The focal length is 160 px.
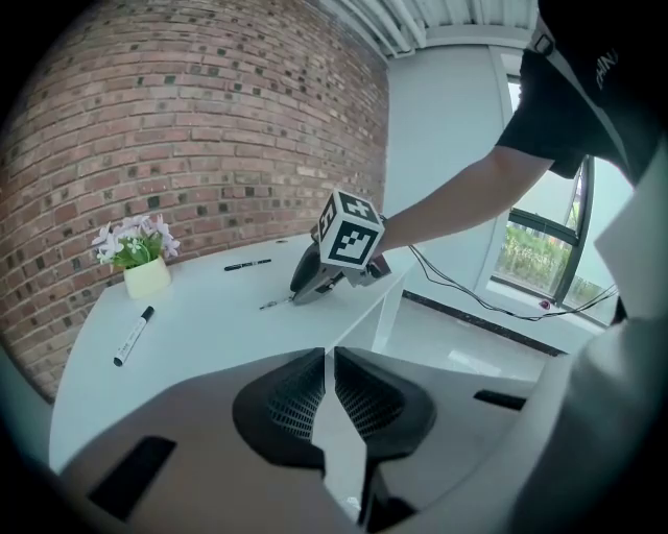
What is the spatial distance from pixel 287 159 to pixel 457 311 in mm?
1889

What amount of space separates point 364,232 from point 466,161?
1.616 meters

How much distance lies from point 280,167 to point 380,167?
1.073m

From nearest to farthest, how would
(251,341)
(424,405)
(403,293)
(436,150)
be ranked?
(424,405)
(251,341)
(436,150)
(403,293)

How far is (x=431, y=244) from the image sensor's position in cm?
137.9

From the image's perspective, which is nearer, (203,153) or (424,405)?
(424,405)

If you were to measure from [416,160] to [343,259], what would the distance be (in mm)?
1635

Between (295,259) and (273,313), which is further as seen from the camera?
(295,259)

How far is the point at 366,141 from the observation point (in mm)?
1083

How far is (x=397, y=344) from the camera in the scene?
109.2cm

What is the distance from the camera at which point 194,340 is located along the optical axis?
7.38 inches

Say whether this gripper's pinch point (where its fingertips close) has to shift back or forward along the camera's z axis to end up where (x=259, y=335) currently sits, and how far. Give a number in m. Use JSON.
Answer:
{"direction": "forward", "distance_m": 0.113}

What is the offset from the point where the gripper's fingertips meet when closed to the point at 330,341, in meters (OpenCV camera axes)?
(-0.014, 0.057, 0.115)

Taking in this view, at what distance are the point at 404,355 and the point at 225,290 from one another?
3.805ft

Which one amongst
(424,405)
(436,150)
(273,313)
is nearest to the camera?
(424,405)

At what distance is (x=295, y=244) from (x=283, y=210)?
0.231 m

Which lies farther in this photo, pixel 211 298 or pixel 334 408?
pixel 334 408

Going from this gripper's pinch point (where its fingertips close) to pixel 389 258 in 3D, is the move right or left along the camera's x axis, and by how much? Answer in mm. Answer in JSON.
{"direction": "right", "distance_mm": 214}

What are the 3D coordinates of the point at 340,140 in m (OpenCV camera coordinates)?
(0.045, -0.858, 0.890)

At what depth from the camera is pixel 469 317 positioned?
126.2cm

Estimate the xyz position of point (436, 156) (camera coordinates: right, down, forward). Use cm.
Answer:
(92.9, -101.0, 111.0)

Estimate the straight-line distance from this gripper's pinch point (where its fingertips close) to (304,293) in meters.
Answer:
0.167

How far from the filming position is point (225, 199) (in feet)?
1.807

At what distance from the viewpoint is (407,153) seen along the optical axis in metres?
1.253

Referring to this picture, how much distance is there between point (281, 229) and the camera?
80.2 centimetres

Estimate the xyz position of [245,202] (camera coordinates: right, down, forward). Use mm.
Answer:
(-390, -290, 619)

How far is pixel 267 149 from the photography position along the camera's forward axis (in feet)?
1.968
